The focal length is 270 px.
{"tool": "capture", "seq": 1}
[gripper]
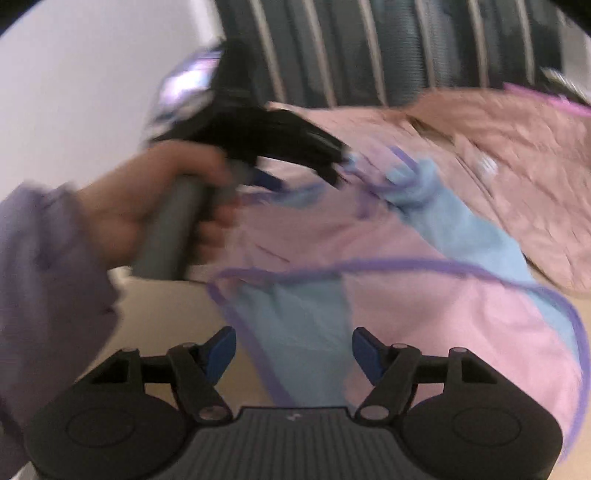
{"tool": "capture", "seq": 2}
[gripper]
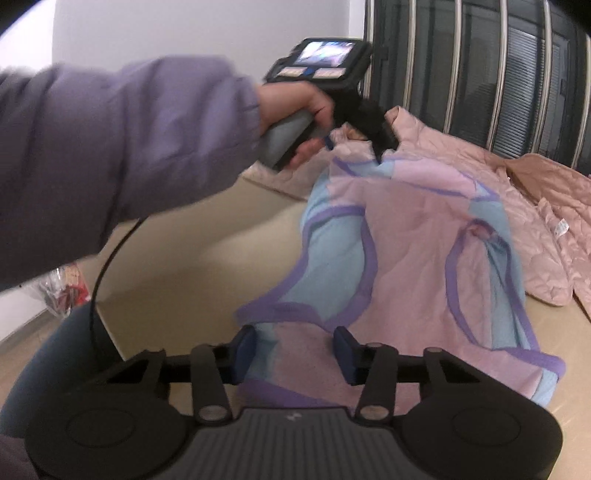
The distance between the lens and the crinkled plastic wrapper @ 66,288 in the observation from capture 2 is 81.0 centimeters.
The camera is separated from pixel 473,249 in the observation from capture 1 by 20.7 centimeters.
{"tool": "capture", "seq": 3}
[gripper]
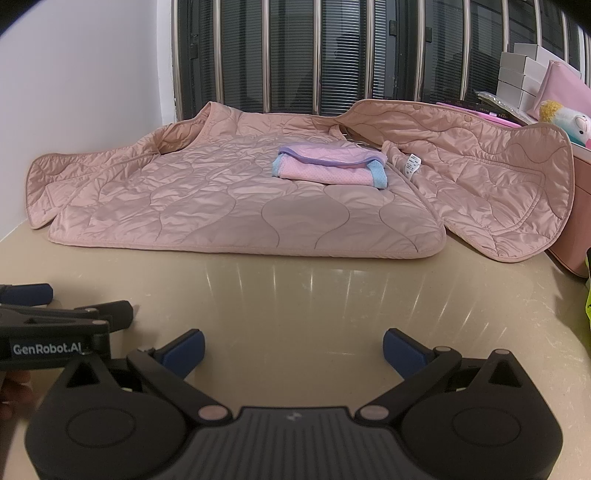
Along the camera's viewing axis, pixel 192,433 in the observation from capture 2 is 4.7 centimeters out.
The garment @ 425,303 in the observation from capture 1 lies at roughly 18.7 centimeters from the camera.
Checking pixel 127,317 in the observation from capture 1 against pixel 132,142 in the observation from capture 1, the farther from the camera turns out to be pixel 132,142 in the observation from capture 1.
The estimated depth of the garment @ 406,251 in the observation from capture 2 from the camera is 25.9 centimeters.
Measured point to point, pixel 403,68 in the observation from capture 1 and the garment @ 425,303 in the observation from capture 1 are 67.1 centimeters apart.
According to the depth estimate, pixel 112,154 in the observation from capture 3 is 52.5 centimeters from the camera.
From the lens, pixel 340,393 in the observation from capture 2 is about 14.6 centimeters away.
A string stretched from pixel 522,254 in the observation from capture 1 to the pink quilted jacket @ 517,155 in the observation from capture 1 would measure 26.6 centimeters.
